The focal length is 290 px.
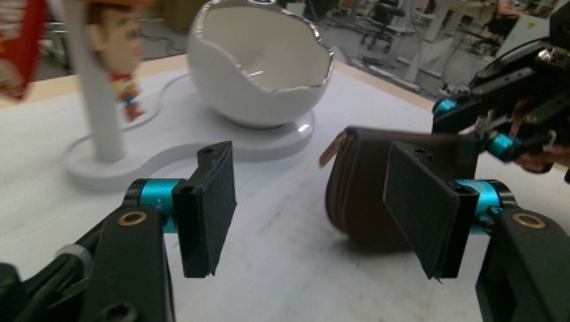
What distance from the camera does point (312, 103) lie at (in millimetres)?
272

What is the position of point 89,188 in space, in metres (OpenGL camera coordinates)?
(-0.138, -0.019, -0.205)

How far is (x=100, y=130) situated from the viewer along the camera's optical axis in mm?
200

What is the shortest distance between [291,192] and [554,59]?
0.682 feet

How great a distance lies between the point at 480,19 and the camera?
284.8cm

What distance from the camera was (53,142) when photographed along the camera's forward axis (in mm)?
232

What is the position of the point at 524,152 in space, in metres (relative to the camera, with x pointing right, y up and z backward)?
(0.153, 0.006, -0.184)

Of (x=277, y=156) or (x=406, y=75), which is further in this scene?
(x=406, y=75)

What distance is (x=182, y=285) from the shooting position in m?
0.17

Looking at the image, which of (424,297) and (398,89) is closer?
(424,297)

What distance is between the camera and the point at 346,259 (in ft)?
0.68

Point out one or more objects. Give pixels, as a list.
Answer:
- brown zip pouch [378,195]

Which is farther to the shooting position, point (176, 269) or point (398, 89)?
point (398, 89)

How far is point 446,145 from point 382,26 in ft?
13.02

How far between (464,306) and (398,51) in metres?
3.78

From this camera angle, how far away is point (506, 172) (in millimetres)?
365

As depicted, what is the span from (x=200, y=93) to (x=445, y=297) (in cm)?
25.3

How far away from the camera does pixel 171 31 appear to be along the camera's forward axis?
231.8cm
